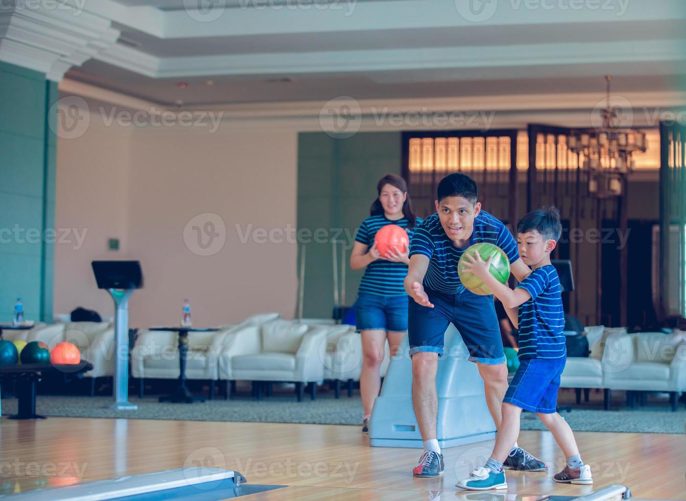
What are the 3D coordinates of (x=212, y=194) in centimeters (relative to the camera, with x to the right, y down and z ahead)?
(-188, -81, 1280)

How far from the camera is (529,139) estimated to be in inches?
451

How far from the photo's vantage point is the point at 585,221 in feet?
43.2

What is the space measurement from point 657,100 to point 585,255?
4465 mm

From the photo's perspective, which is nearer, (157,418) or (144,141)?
(157,418)

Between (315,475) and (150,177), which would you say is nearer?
(315,475)

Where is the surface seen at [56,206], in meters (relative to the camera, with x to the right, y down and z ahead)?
(-3.79, -0.59, 11.82)

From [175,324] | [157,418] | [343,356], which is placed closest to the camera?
[157,418]

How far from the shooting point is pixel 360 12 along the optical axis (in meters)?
8.83

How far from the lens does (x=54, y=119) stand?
916 centimetres

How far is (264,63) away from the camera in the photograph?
9953 mm

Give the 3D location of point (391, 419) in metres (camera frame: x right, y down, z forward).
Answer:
(0.26, 0.90, 4.71)

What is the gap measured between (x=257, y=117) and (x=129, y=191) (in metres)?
2.28

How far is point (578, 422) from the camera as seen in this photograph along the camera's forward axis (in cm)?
625

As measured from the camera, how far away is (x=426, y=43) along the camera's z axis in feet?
30.7

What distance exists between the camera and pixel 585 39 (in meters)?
9.18

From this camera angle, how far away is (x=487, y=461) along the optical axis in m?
3.34

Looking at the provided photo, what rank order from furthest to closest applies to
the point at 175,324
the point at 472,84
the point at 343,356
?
the point at 175,324 → the point at 472,84 → the point at 343,356

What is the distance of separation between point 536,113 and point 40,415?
299 inches

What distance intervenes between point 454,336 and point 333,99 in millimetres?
7342

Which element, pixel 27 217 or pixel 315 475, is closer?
pixel 315 475

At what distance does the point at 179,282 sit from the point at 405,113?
13.4 ft

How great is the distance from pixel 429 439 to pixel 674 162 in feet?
28.0
